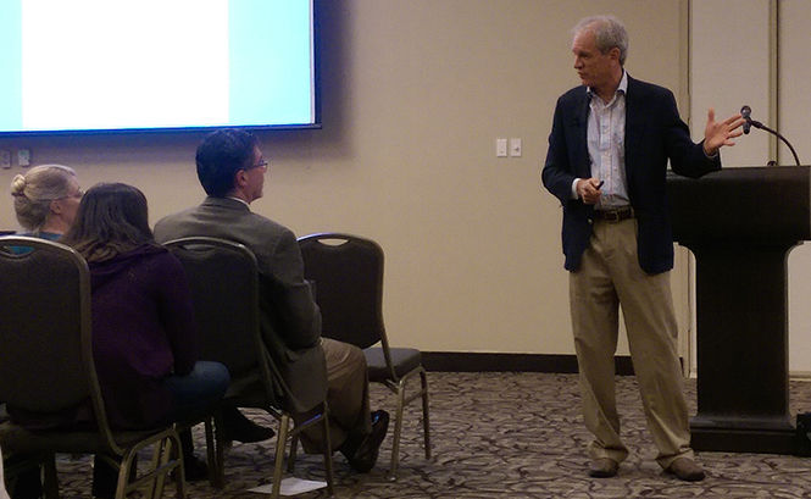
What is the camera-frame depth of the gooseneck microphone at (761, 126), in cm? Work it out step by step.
Edge pixels: (739, 112), (800, 165)
Physical size across the view: about 26.6 cm
Apparent size = sqrt((800 - 739)^2 + (165 - 112)^2) = 81 px
Focal length: about 1060 px
Distance from the camera = focal length * physical size / apparent size = 1060 * 26.6 / 81 = 348.1 cm
